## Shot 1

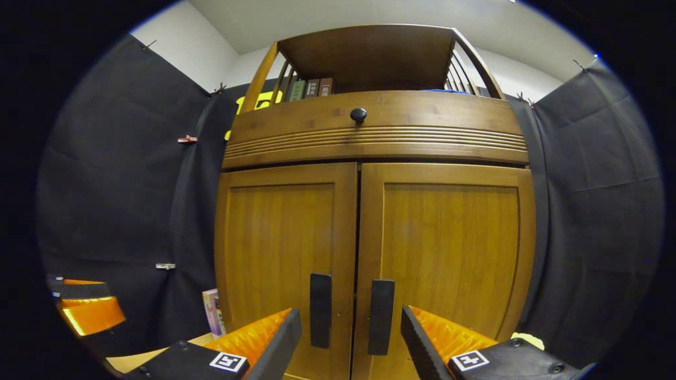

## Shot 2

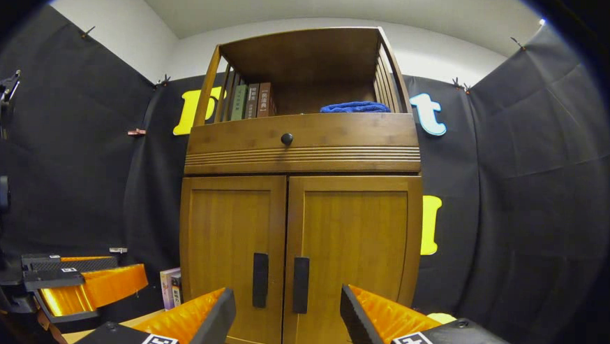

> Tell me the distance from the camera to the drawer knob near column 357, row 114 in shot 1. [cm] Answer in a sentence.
The distance between the lens and the drawer knob near column 357, row 114 in shot 1 is 31.0 cm.
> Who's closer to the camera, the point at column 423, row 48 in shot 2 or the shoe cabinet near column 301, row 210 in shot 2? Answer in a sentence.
Looking at the point at column 423, row 48 in shot 2 and the shoe cabinet near column 301, row 210 in shot 2, what sits nearer the lens is the shoe cabinet near column 301, row 210 in shot 2.
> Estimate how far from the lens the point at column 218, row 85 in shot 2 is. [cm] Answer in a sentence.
The point at column 218, row 85 in shot 2 has a depth from the camera of 106.2 cm.
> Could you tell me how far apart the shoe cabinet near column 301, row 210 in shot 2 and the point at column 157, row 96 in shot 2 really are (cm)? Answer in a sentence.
A straight line from the shoe cabinet near column 301, row 210 in shot 2 to the point at column 157, row 96 in shot 2 would be 124.4 cm long.
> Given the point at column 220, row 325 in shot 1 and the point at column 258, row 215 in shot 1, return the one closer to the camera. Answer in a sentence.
Of the point at column 220, row 325 in shot 1 and the point at column 258, row 215 in shot 1, the lower depth value goes to the point at column 258, row 215 in shot 1.
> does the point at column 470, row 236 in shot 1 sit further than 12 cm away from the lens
Yep.
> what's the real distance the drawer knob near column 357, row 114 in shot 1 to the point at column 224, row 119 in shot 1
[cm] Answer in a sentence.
The Euclidean distance from the drawer knob near column 357, row 114 in shot 1 to the point at column 224, row 119 in shot 1 measures 94.7 cm.
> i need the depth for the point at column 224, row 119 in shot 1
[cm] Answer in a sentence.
The camera's distance to the point at column 224, row 119 in shot 1 comes out to 95.4 cm.
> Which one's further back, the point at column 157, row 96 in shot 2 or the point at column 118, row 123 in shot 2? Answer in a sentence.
When the point at column 157, row 96 in shot 2 and the point at column 118, row 123 in shot 2 are compared by camera distance, the farther is the point at column 157, row 96 in shot 2.
